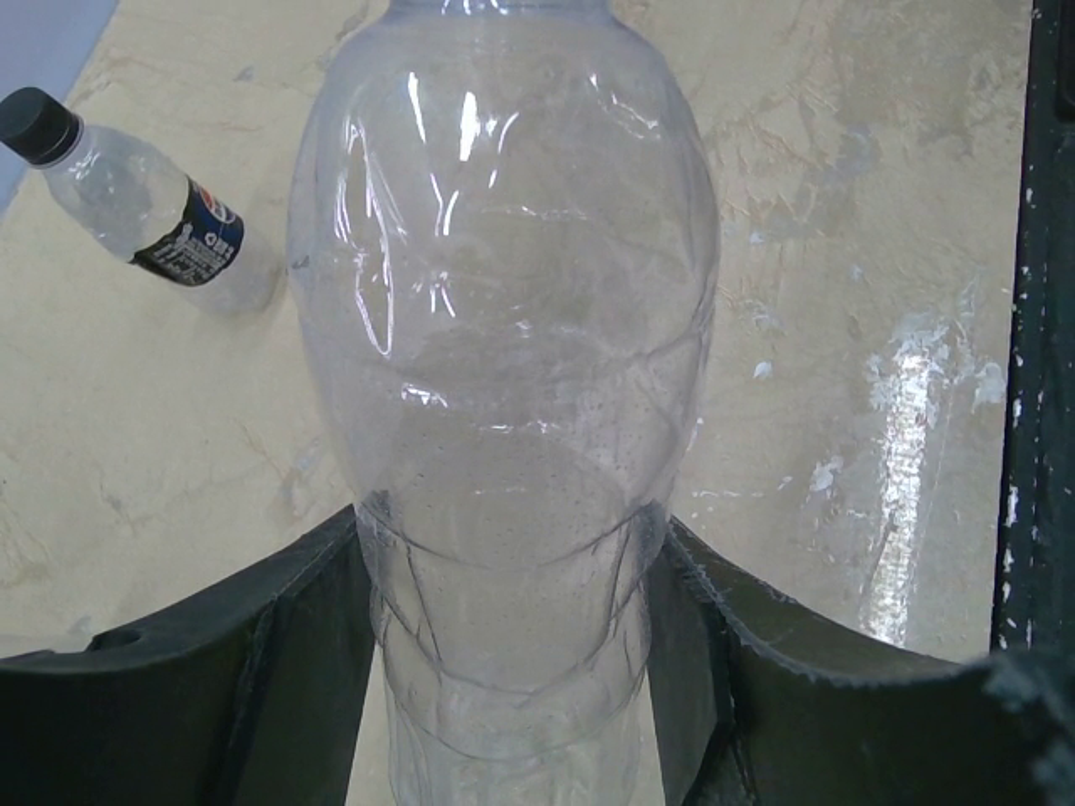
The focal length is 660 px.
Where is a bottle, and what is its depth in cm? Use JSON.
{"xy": [113, 183], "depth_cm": 31.6}
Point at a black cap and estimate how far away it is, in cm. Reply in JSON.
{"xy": [39, 126], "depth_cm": 28.6}
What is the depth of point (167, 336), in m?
0.431
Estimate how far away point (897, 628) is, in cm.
27.4
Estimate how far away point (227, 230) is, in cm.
36.9
